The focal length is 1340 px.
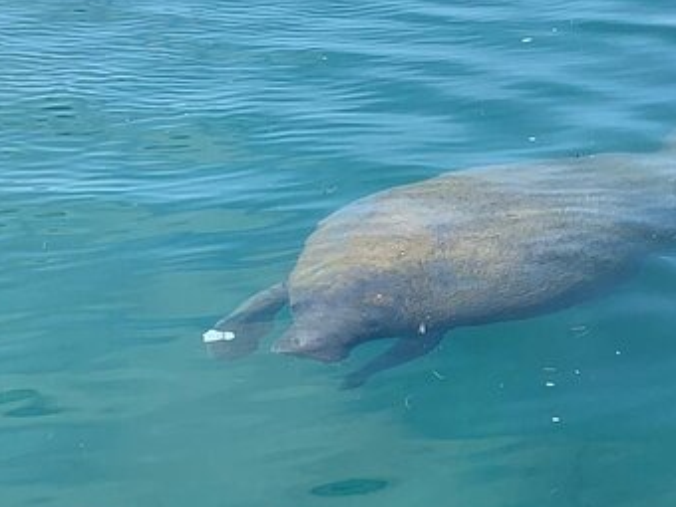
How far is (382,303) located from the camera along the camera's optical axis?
827 cm

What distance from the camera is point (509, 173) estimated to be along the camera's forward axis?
10.0 metres

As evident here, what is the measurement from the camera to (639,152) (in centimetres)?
1055

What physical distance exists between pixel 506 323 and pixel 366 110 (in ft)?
11.9

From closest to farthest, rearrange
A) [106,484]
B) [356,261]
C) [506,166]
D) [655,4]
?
[106,484], [356,261], [506,166], [655,4]

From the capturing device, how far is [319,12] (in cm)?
1352

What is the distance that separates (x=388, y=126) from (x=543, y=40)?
8.12 ft

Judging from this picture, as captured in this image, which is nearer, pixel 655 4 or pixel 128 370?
pixel 128 370

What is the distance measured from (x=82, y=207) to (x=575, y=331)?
3720 mm

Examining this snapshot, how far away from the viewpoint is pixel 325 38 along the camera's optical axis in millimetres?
12907

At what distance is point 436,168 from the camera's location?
10380 mm

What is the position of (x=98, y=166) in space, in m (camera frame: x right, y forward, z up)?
(-1.81, 10.34, 0.66)

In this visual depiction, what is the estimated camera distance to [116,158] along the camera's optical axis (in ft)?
34.4

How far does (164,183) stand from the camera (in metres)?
10.1

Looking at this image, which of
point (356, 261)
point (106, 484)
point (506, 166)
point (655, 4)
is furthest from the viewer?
point (655, 4)

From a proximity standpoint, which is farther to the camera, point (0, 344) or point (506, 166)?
point (506, 166)

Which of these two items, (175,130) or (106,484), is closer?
(106,484)

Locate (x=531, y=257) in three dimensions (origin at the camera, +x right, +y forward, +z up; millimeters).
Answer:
(1262, 8678, -25)

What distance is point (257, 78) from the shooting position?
11985mm

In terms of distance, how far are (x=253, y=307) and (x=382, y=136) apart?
3.00m

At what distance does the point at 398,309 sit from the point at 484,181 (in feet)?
6.41

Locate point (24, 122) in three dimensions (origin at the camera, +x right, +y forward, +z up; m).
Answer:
(-2.51, 11.00, 1.05)

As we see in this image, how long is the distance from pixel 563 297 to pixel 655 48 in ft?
16.6
